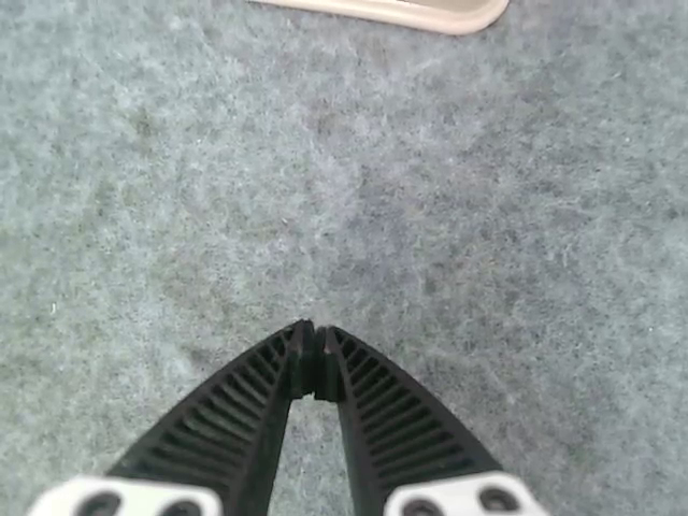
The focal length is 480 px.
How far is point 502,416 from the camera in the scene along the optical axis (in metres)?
0.145

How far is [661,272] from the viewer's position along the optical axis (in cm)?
15.0

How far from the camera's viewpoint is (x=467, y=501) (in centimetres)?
7.3

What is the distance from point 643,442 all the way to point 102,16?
233 mm

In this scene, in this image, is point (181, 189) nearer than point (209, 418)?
No

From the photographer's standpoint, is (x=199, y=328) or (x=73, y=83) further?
(x=73, y=83)

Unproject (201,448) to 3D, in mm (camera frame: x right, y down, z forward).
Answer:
(-27, 34, 86)

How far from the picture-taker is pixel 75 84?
0.177 metres

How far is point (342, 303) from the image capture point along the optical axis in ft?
0.507

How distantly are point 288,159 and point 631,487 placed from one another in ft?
0.475

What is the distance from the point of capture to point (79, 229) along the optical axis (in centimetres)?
16.6

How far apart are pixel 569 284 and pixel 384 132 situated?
7.7 centimetres

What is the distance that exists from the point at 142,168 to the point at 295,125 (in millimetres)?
55

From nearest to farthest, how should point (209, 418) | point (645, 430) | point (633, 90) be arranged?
point (209, 418), point (645, 430), point (633, 90)

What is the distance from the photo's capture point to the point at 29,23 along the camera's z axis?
0.604 ft

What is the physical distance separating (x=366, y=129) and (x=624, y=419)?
0.395ft

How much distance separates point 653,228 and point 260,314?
12.7cm

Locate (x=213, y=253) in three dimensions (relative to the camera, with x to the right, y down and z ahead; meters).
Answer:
(-0.047, -0.002, 0.161)

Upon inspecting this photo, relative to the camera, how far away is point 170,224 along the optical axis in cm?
16.4

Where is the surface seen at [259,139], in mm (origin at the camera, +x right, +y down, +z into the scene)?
(-33, -41, 168)

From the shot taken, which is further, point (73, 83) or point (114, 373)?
point (73, 83)

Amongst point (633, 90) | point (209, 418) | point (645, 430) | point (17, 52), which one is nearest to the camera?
point (209, 418)

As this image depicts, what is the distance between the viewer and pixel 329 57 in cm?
17.2
